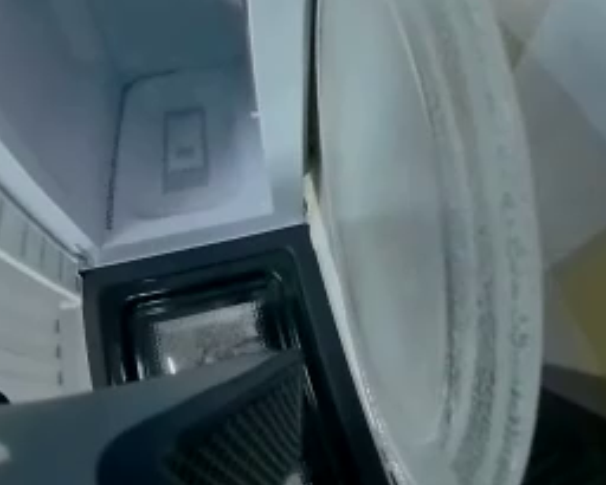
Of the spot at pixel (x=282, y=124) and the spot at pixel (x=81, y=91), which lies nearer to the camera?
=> spot at pixel (x=282, y=124)
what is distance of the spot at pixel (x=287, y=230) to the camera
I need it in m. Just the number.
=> 0.360
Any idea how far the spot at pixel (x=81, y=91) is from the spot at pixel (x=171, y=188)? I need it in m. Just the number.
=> 0.143
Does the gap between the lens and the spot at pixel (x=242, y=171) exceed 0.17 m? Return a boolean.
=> true
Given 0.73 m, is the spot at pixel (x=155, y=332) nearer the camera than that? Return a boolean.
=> true
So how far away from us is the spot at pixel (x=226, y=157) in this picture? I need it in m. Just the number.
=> 0.415
